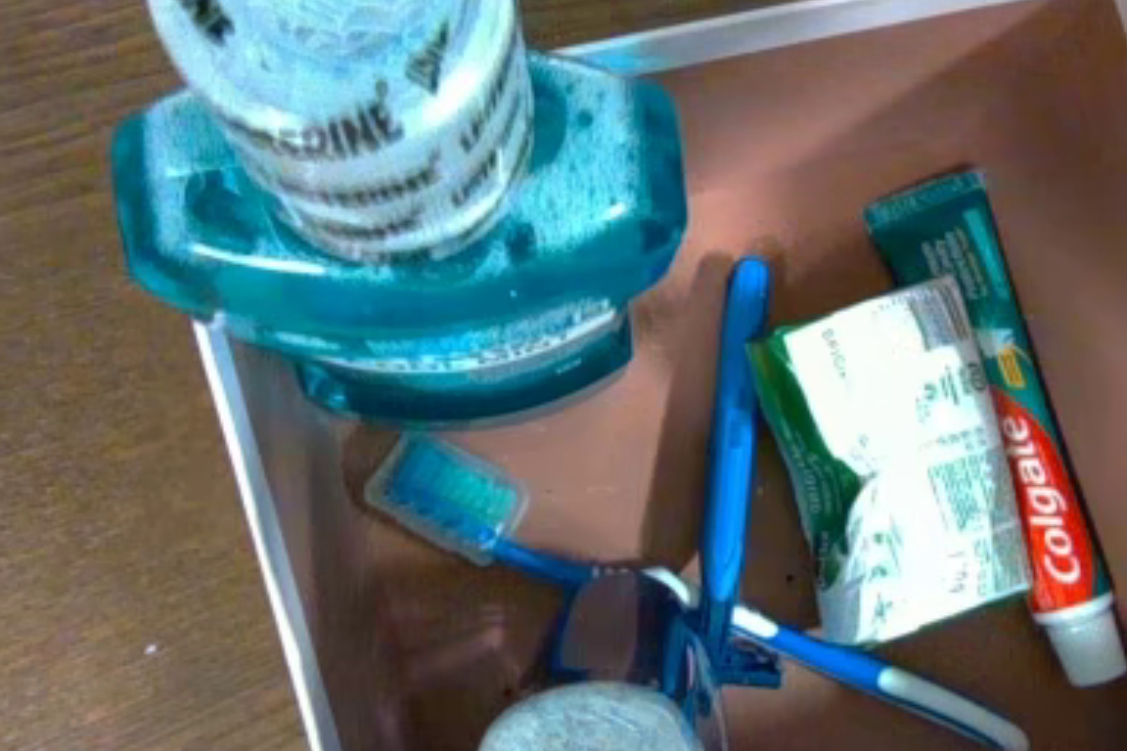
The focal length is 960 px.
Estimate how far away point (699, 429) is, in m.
0.263
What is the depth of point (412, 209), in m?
0.099
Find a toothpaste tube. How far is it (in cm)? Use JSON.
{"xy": [928, 221], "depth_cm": 26.4}
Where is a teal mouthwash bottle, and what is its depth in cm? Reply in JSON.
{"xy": [400, 186], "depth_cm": 9.2}
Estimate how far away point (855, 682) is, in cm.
26.1
